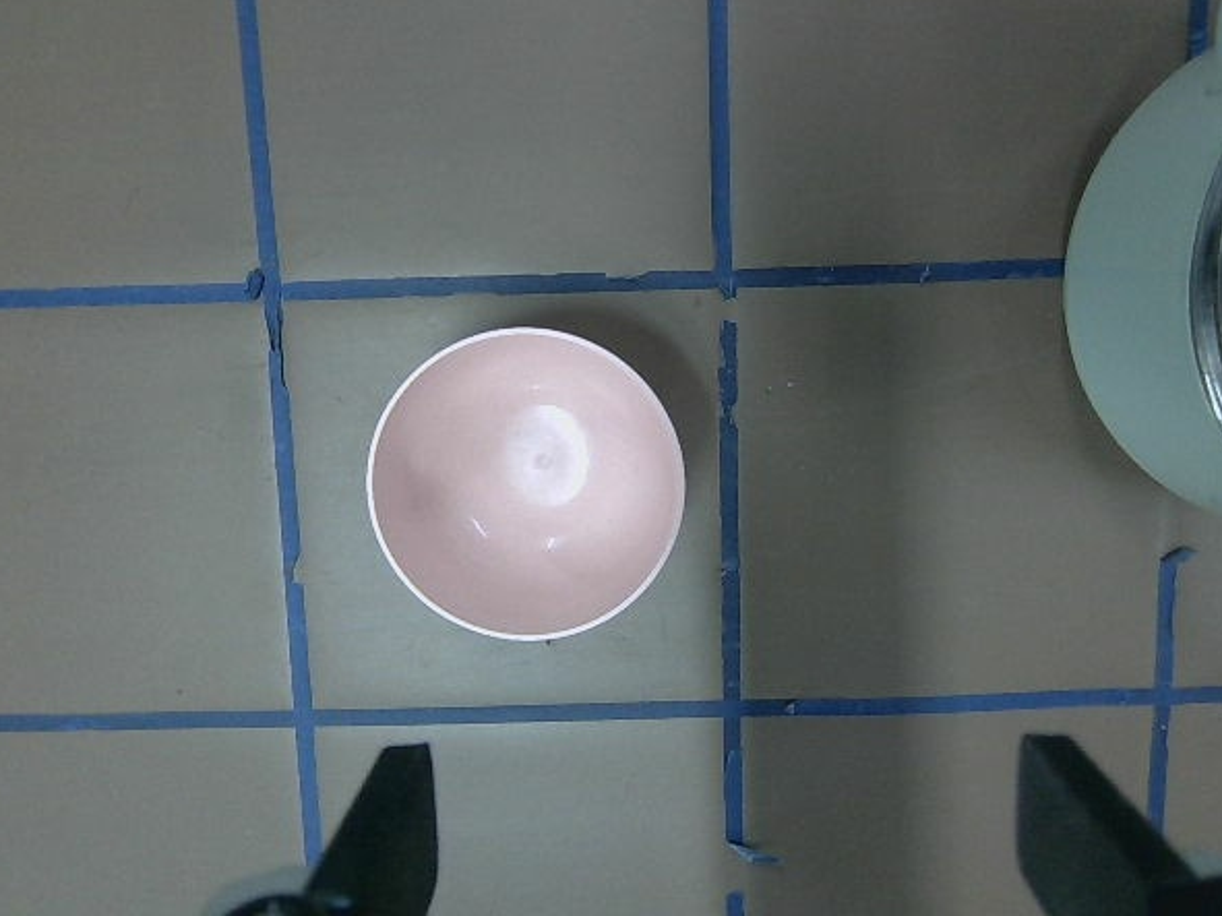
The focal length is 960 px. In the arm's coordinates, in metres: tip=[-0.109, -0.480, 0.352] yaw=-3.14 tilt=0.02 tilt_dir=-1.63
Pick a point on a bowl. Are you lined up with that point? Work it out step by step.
Bowl: at (526, 466)
Going straight down, the gripper lands at: (674, 485)
Gap right in the image: about -0.078 m
Gap up in the image: about 0.004 m
Image right, in the arm's axes = (cos(yaw), sin(yaw)) = (cos(-3.14), sin(-3.14)) = (-1.000, -0.002)
Image up, in the arm's axes = (-sin(yaw), cos(yaw)) = (0.002, -1.000)
Move = gap right * image right + gap up * image up = -0.078 * (-1.000, -0.002) + 0.004 * (0.002, -1.000) = (0.078, -0.004) m
Target = tip + move = (-0.109, -0.480) + (0.078, -0.004) = (-0.031, -0.484) m
Distance to move = sqrt(0.078^2 + (-0.004)^2) = 0.078 m
Lined up (within 0.02 m)? 0.078 >= 0.02, so no
